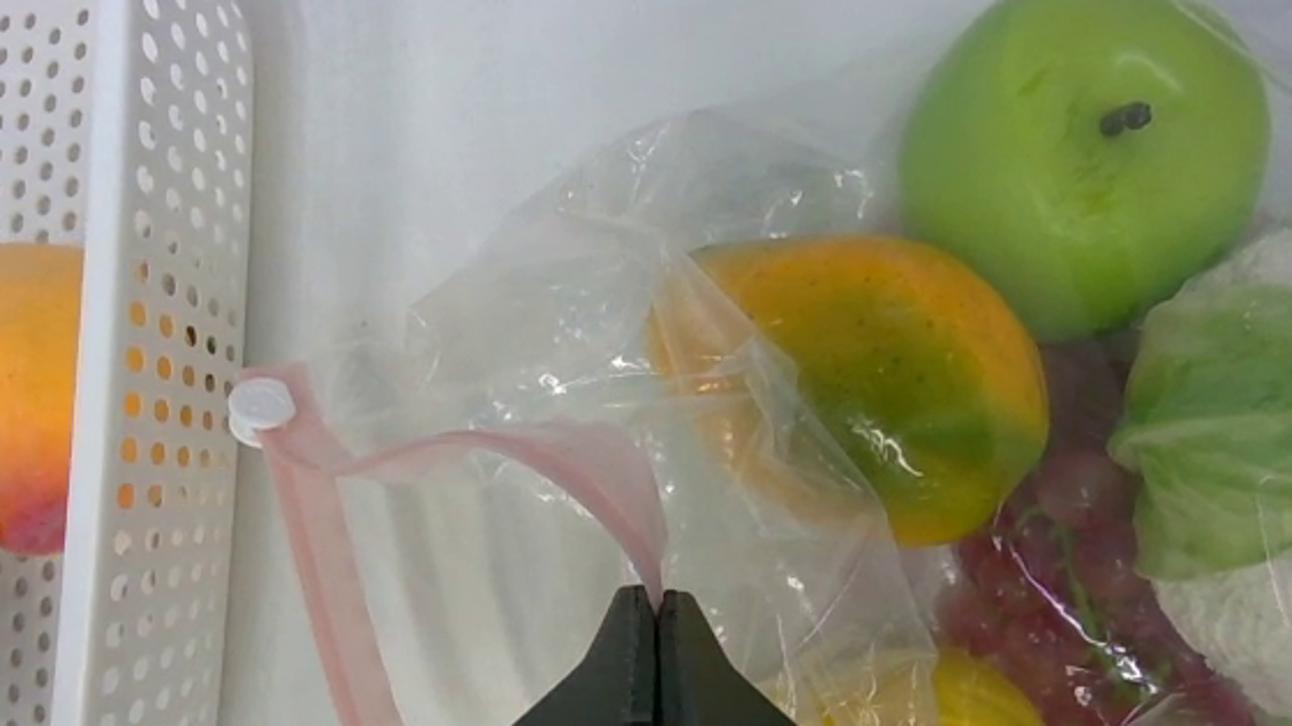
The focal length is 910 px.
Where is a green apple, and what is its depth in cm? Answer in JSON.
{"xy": [1087, 144], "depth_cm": 18.5}
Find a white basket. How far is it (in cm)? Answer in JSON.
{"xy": [24, 128], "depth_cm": 31.2}
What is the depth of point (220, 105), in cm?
26.6
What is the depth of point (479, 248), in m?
0.28
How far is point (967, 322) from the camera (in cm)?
20.1
